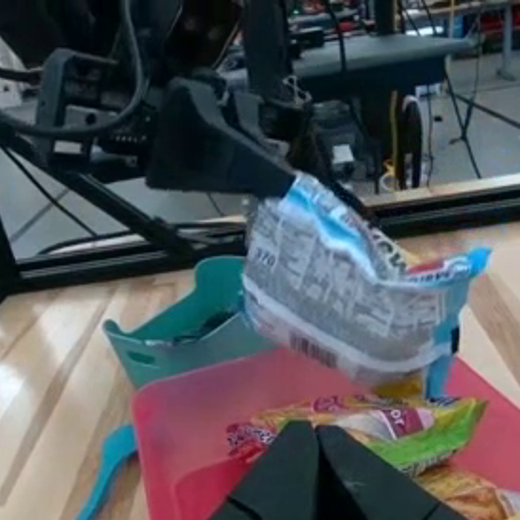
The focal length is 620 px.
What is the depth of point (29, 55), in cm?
35.7
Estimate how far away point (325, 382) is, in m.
0.411
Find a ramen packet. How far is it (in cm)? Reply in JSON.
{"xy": [353, 302], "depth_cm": 29.6}
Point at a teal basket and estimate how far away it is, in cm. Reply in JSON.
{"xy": [158, 357], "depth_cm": 44.8}
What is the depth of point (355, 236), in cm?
29.7
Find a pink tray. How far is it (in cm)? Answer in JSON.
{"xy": [185, 408], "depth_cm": 38.4}
